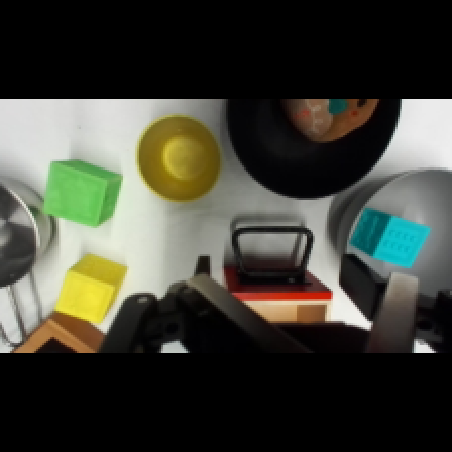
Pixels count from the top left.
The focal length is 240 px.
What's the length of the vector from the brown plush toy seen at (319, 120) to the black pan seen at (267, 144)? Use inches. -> 2.7 inches.
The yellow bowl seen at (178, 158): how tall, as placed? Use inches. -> 2.7 inches.
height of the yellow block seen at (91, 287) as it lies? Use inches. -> 2.0 inches.
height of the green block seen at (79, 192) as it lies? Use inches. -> 2.1 inches.
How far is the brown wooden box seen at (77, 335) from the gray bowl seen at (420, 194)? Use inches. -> 20.0 inches.
